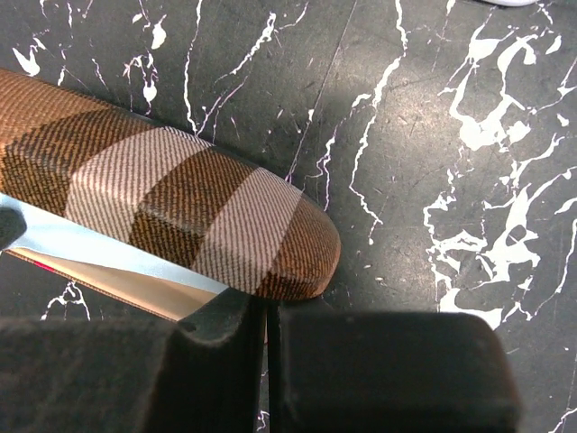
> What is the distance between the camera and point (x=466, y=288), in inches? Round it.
Approx. 6 in.
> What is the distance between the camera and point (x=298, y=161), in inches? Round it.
Approx. 6 in.
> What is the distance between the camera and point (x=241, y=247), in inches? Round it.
Approx. 3 in.
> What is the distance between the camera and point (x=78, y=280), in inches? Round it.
Approx. 6 in.
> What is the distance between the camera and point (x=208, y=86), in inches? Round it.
Approx. 6 in.
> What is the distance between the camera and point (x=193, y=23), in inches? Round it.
Approx. 5 in.
